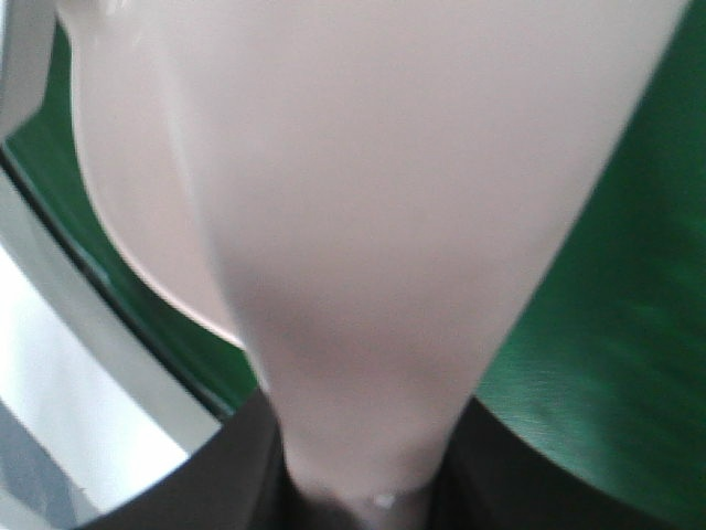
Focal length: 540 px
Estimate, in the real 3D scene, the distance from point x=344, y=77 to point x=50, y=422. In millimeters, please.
271
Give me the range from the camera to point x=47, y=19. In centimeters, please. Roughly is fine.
18
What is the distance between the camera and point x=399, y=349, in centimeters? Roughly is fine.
7
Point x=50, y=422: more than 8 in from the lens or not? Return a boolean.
true
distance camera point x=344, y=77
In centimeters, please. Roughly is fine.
8
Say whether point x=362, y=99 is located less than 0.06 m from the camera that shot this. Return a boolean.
false
